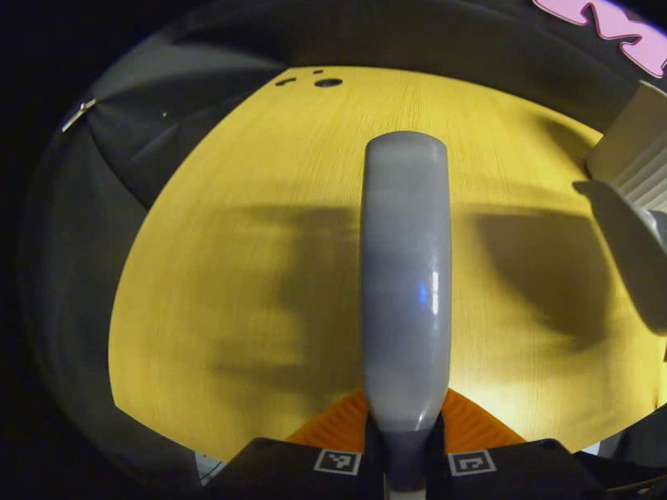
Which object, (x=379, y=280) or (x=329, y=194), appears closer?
(x=379, y=280)

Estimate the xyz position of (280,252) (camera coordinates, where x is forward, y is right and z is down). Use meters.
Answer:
(0.229, -0.048, 0.002)

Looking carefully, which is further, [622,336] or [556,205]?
[556,205]

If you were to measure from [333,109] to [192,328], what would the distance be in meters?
0.363

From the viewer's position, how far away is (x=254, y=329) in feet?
0.647

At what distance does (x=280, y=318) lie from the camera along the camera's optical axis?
20.0 cm

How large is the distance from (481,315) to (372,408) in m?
0.143

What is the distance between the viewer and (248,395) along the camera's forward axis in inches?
6.81

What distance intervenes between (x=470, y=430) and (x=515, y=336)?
0.141m

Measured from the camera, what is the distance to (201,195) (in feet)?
0.926

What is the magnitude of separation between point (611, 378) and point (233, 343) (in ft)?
1.239

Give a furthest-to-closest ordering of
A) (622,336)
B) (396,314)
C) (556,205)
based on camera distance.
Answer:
(556,205) > (622,336) > (396,314)

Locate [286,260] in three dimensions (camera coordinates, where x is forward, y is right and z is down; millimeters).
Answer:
(224, -41, 10)

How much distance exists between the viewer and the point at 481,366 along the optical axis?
162 mm

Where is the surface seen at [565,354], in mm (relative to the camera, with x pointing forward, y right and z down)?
(148, 205, 110)

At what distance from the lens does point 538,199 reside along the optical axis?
23.6 centimetres

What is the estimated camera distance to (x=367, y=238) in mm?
106

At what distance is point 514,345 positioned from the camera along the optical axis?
0.165 meters

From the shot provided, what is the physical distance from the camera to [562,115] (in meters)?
0.355

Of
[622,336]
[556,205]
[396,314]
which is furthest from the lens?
[556,205]

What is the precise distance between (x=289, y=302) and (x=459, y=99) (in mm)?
458

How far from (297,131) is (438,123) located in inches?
7.73

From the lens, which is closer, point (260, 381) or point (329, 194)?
point (260, 381)
